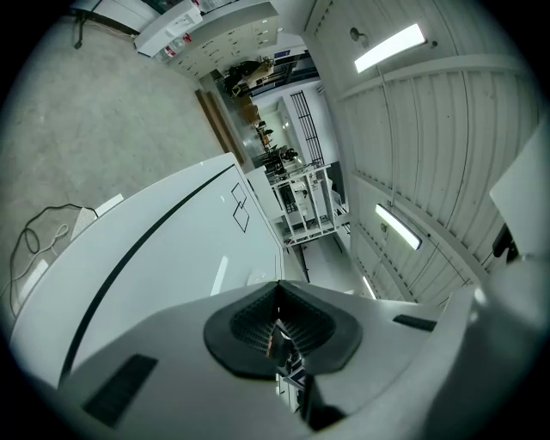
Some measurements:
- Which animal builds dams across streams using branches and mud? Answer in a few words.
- The beaver
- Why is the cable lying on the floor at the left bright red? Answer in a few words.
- It isn't red; it's dark.
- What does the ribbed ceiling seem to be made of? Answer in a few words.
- Corrugated metal panels
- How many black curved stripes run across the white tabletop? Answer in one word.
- One
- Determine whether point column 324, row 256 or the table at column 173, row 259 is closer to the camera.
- the table at column 173, row 259
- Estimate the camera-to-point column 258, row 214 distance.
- 50.6 cm
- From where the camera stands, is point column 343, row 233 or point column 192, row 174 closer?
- point column 192, row 174
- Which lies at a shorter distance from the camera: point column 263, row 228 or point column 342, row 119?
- point column 263, row 228
